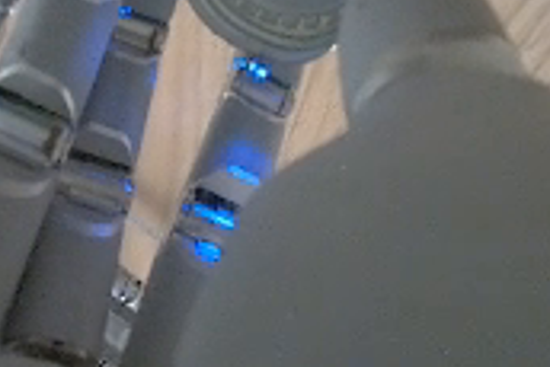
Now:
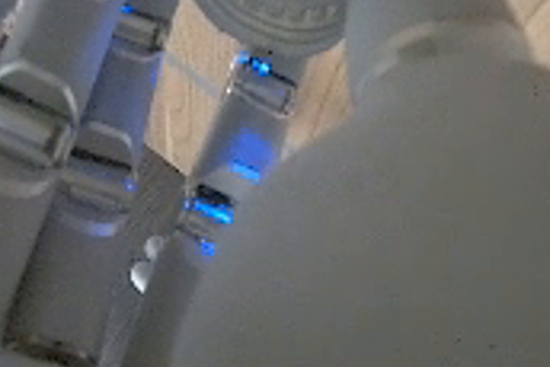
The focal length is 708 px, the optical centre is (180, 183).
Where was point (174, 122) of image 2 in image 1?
hidden
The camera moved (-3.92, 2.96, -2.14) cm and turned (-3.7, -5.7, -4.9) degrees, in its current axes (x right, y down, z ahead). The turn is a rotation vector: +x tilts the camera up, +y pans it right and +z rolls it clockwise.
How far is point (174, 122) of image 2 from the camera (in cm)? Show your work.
Same point in image 1: hidden, so can't triangulate
Depth ≈ 61.3 cm
